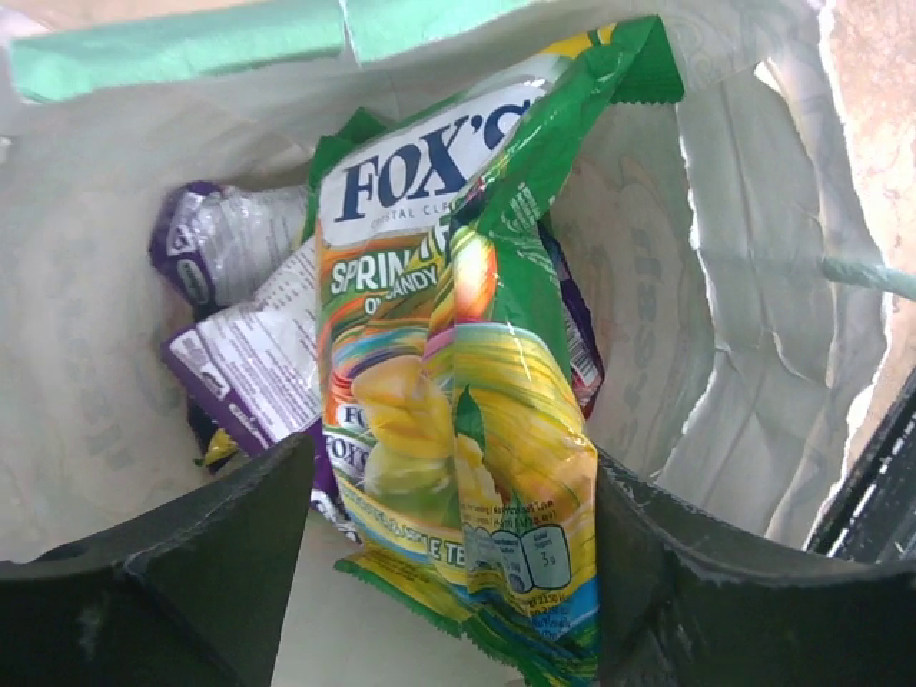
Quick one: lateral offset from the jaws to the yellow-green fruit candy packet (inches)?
0.4 inches right
